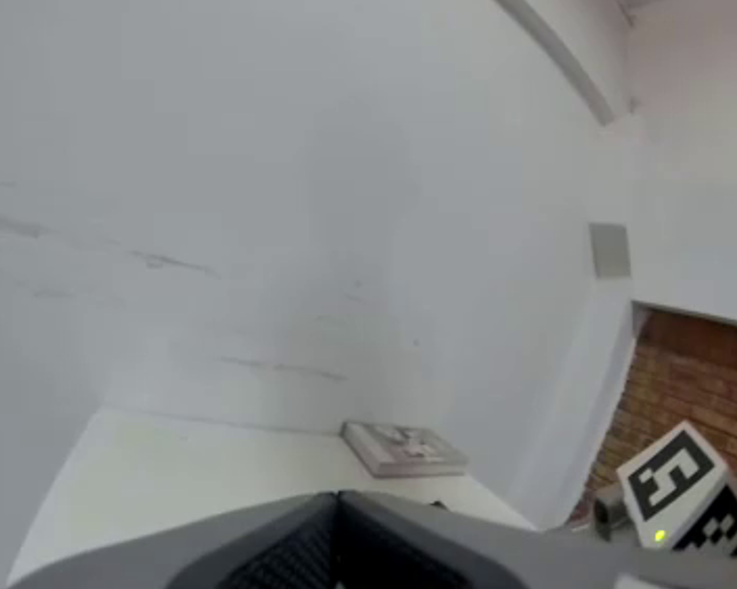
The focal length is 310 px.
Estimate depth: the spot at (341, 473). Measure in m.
Close to 0.510m.
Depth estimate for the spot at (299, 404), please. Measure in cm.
Around 60.3cm.
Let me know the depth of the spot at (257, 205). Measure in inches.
Approximately 20.9in.
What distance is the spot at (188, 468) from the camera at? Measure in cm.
I'd say 36.2cm.
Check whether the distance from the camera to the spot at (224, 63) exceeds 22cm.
Yes
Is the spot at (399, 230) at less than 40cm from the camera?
No
